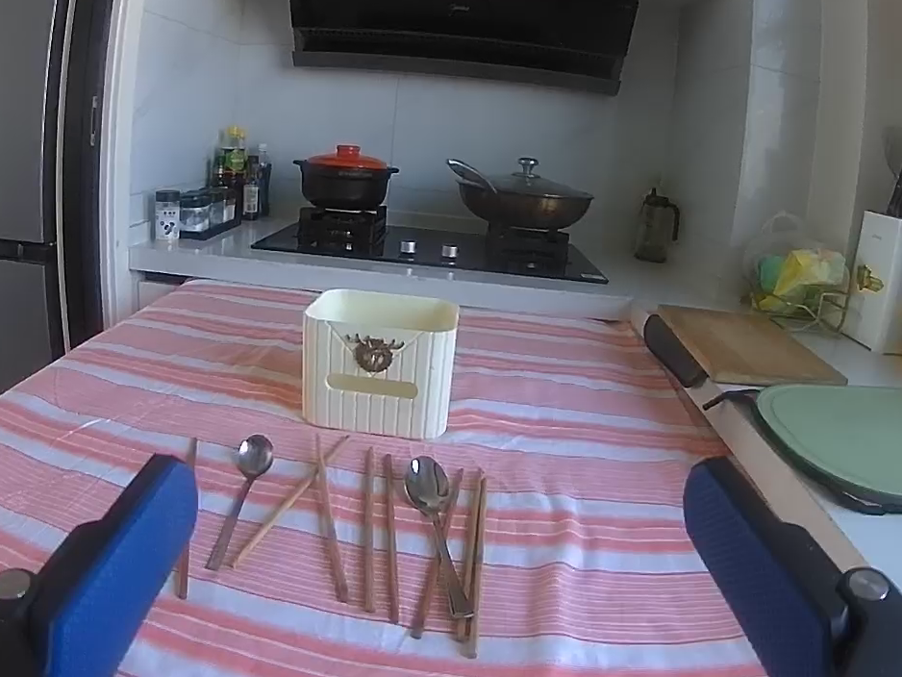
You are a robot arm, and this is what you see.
1. If air were blown at the green board located at 893,448 from the photo's middle outward, which way would the green board located at 893,448 be pushed, left or right?
right
2. Suppose the image is mirrored so that its left and right trade places. Is the green board located at 893,448 then on the right or left side?
left
